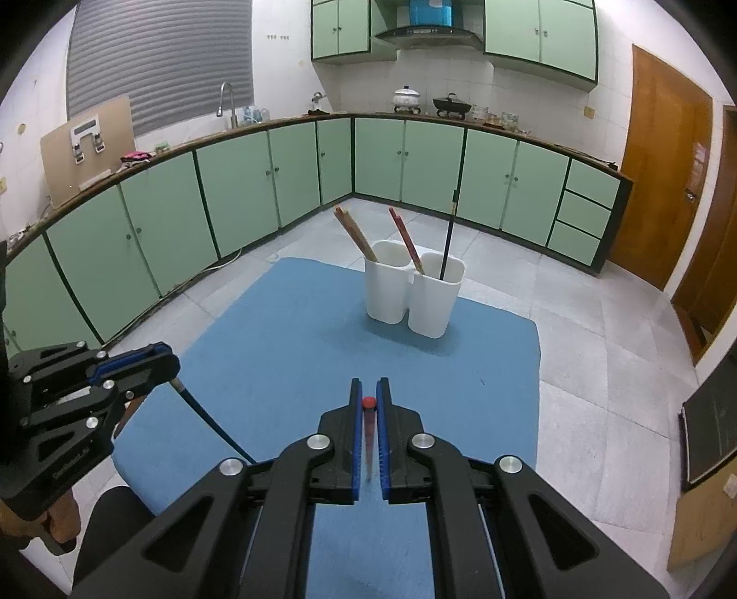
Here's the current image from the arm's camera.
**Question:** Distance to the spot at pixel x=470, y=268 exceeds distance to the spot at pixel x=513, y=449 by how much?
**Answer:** ~1.24 meters

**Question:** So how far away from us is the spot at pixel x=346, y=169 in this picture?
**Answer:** ~2.16 meters

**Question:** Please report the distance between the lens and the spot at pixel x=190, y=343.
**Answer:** ~1.09 meters

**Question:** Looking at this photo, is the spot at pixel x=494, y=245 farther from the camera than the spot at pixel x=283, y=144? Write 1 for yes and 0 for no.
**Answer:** 1

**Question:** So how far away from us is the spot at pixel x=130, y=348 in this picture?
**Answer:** ~1.03 meters

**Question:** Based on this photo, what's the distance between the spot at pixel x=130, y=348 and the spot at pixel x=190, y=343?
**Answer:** ~0.39 meters

